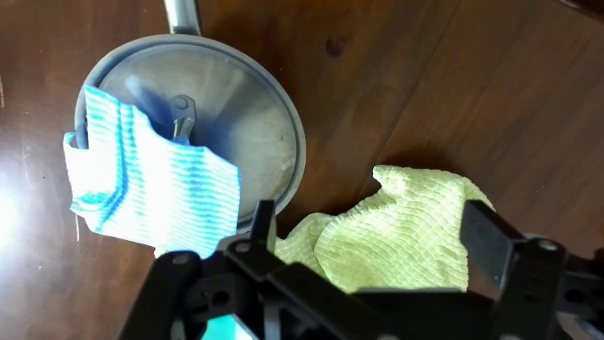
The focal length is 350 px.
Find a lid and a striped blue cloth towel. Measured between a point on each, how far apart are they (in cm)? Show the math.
Lid: pixel (248, 128), depth ≈ 29.5 cm
Striped blue cloth towel: pixel (156, 187), depth ≈ 27.0 cm
Offset in the image plane ≈ 8.4 cm
Depth offset = 29.5 − 27.0 = 2.5 cm
Total distance = √(offset in the image plane² + depth offset²) = √(8.4² + 2.5²) = 8.8 cm
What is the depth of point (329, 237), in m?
0.432
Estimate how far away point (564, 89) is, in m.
0.383
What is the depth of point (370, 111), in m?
0.386
